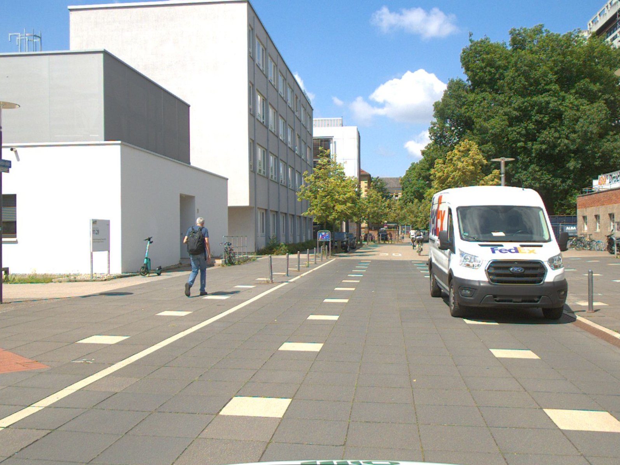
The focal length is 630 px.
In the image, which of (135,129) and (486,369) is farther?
(135,129)

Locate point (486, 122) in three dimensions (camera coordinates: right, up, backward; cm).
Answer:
(1622, 966, -5733)

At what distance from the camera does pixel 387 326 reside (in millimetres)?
10311

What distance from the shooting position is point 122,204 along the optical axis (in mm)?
21749

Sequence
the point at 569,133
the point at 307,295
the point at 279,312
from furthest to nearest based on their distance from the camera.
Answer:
the point at 569,133 > the point at 307,295 > the point at 279,312

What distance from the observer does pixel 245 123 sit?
40.7 meters

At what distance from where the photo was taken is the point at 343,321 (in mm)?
10733

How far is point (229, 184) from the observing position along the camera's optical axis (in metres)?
40.8

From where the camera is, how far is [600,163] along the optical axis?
55.3 m

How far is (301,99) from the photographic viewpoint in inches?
2584

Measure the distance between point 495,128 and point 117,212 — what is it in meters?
41.1

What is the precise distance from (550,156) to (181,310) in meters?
52.2

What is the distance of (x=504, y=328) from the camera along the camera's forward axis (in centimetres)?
1016

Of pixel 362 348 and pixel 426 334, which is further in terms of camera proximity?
pixel 426 334

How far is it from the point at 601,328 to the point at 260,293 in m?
7.81

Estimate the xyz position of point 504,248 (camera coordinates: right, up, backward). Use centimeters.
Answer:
(340, -28, -1089)

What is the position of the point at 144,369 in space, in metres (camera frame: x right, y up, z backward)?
(-1.82, -1.44, -6.90)

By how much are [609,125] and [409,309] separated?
54.8 m

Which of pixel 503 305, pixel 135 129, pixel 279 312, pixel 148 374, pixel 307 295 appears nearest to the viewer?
pixel 148 374

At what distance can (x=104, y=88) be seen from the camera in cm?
2404

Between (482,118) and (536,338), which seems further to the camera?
(482,118)

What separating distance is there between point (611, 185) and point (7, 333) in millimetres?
50284

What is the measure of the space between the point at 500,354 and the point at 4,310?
9003 mm
